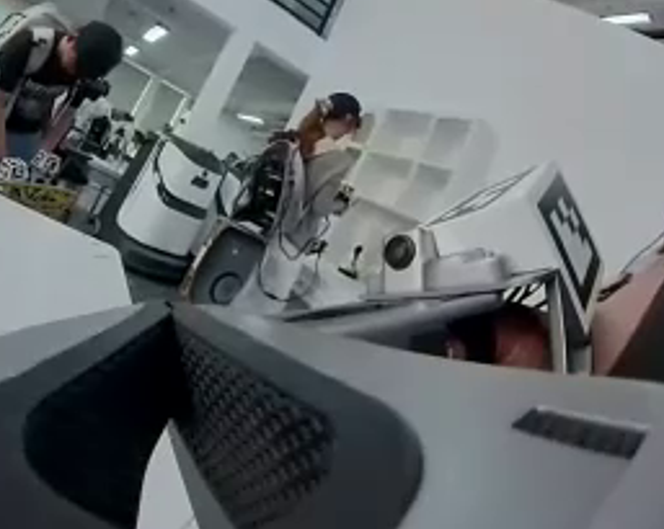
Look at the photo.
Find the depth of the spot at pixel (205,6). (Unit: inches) 118 inches, roughly.
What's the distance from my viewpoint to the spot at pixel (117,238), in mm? 2641 millimeters, roughly.
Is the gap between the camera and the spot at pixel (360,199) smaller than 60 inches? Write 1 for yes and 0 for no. 0
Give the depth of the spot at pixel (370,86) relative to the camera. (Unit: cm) Around 306 centimeters.
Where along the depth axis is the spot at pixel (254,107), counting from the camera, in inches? It's 156 inches away.
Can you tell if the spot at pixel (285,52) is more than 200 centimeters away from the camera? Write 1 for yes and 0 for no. 1
